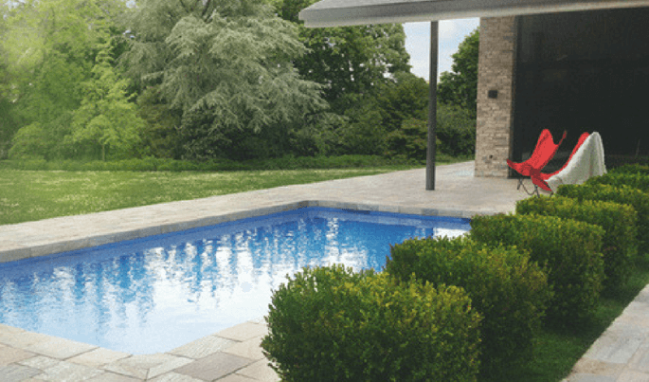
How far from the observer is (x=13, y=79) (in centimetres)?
2291

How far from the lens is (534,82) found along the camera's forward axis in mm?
13504

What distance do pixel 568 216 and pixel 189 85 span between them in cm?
1620

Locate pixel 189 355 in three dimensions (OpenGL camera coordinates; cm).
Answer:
(-80, -98, -407)

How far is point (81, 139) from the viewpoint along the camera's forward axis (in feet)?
66.0

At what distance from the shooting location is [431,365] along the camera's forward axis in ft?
8.68

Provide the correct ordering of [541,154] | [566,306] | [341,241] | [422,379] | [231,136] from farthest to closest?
[231,136], [541,154], [341,241], [566,306], [422,379]

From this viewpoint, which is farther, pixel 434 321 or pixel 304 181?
pixel 304 181

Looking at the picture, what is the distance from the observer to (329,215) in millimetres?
10683

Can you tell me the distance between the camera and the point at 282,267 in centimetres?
770

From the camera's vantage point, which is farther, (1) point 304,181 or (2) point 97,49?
(2) point 97,49

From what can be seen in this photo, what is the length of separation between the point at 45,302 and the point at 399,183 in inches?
329

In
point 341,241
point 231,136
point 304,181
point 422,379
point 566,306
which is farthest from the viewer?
point 231,136

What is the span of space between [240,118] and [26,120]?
321 inches

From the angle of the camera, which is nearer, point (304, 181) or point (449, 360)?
point (449, 360)

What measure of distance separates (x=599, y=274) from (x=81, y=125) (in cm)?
1839

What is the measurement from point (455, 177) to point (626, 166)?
604 centimetres

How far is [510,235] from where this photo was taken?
14.6 ft

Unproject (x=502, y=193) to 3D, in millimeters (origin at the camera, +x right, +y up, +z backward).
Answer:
(2959, -48, -11381)

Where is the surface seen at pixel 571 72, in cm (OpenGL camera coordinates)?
(470, 225, -1305)

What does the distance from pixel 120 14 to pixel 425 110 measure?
10.2 meters

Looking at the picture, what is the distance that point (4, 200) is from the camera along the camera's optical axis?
11.9m

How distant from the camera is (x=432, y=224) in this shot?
951 centimetres
